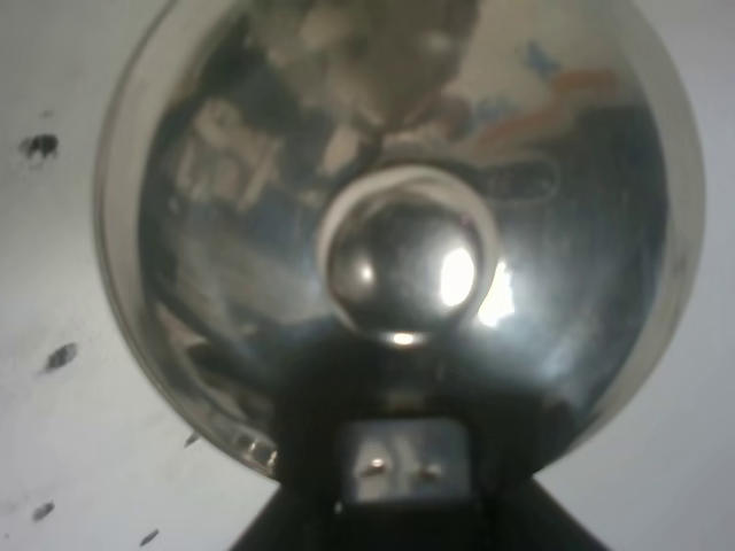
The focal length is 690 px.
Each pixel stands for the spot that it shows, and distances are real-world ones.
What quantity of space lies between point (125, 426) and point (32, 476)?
39 millimetres

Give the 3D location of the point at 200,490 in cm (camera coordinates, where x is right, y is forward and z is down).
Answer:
(-9.0, 38.2, 11.6)

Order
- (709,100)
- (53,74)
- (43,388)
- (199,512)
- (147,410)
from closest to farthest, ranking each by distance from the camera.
(53,74) < (43,388) < (147,410) < (709,100) < (199,512)

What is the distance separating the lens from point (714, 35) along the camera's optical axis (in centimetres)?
33.0

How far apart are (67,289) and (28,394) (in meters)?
0.043

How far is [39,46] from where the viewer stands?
0.163 m

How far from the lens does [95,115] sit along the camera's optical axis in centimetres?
18.5

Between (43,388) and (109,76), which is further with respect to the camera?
(43,388)

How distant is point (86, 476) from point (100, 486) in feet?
0.051

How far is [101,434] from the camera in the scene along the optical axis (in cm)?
27.7

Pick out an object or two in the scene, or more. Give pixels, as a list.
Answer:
- stainless steel teapot [403, 230]

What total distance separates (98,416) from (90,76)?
0.466ft

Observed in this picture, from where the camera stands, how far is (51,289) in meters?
0.211

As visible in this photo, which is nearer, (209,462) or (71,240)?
(71,240)

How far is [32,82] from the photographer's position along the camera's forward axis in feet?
0.547

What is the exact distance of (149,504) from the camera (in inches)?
13.71

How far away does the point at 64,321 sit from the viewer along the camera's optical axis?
224 mm

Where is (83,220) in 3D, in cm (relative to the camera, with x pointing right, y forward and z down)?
(-8.2, 20.4, -1.7)
